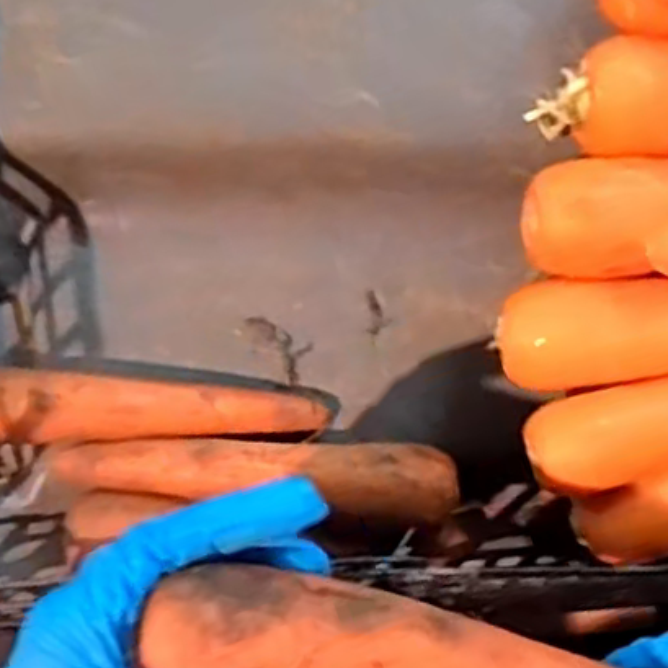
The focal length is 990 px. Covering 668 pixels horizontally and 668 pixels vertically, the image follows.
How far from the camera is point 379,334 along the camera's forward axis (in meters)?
0.538

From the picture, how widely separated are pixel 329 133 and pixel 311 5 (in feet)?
0.200

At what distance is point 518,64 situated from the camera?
0.512 metres

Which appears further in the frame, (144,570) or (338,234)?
(338,234)

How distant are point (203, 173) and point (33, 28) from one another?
10.1 centimetres

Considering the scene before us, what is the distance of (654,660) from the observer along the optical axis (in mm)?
341

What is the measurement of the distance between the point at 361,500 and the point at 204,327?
127mm

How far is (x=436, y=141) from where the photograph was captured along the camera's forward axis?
51.2cm

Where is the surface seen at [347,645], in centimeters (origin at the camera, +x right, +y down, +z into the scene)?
(0.4, 10.2, 31.3)

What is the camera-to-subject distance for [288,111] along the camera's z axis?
497mm

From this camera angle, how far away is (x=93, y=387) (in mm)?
492

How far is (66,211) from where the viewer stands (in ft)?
1.746

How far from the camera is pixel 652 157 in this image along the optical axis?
46.7 cm

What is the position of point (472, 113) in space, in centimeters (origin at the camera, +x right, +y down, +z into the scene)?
(6.9, -10.7, 51.2)

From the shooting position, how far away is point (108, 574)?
1.030 feet

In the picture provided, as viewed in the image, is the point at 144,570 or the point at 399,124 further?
the point at 399,124

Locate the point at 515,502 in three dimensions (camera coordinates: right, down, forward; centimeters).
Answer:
(10.4, 9.7, 55.5)

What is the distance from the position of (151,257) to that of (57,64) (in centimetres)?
10.1

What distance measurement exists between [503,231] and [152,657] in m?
0.303

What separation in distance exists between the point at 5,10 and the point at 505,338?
281 millimetres
